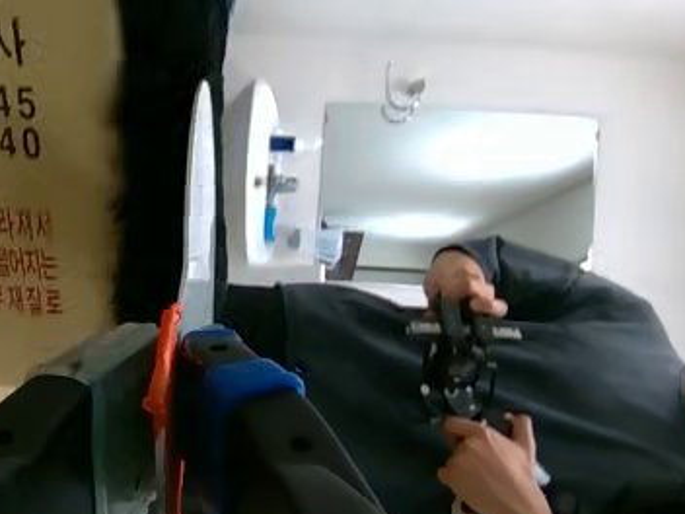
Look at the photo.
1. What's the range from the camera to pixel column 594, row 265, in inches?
107.1 in
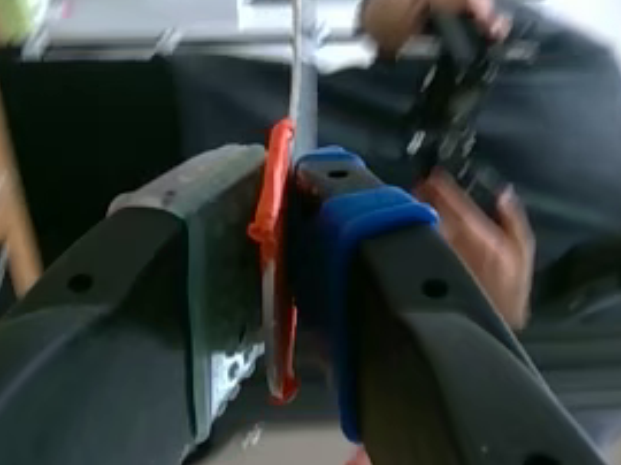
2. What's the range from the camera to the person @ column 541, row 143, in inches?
41.3 in
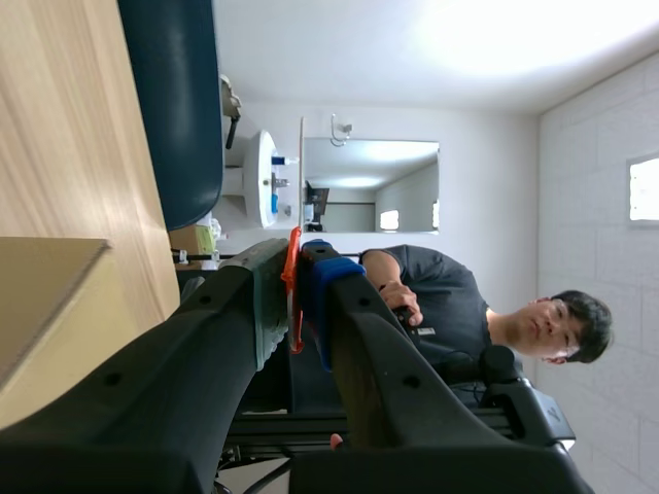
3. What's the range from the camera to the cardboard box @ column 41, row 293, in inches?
5.7 in
